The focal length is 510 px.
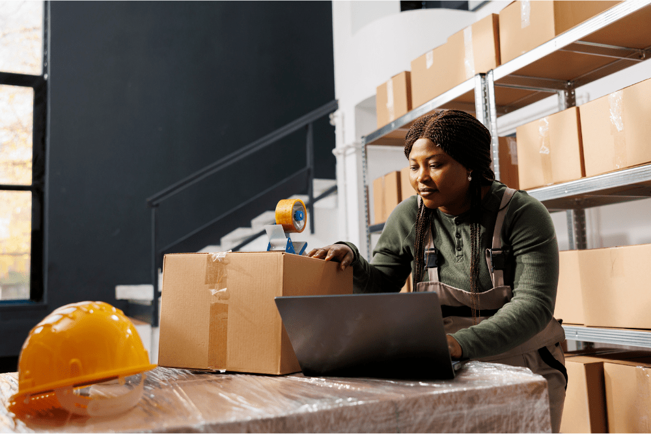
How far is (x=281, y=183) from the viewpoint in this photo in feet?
14.7

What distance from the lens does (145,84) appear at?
468 centimetres

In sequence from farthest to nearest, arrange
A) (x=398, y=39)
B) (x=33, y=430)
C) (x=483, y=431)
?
(x=398, y=39)
(x=483, y=431)
(x=33, y=430)

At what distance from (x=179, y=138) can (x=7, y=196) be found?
1.47m

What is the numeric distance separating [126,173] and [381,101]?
8.39 ft

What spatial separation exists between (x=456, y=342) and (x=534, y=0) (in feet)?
5.45

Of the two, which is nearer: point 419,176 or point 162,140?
point 419,176

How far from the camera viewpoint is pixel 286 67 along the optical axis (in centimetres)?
530

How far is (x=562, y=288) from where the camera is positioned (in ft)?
6.02

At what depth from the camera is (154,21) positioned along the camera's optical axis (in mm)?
4789

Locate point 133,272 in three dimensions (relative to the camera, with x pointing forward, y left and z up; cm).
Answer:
(446, 166, -49)

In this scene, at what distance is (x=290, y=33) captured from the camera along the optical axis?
5340 mm

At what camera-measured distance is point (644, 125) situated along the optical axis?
1551 mm

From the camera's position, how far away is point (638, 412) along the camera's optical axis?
1.53 meters

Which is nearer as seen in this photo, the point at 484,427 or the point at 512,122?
the point at 484,427

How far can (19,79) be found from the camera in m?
4.30

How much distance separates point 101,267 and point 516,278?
4.02 meters

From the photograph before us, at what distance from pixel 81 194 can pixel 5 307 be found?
1.04m

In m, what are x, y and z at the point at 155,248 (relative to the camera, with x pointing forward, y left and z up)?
(3.59, 1.19, -0.22)

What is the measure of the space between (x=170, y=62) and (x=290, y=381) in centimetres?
462

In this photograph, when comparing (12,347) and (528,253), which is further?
(12,347)

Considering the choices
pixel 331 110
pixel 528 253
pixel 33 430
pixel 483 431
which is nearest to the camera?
pixel 33 430

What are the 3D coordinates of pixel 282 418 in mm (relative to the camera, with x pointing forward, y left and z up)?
(554, 46, -217)
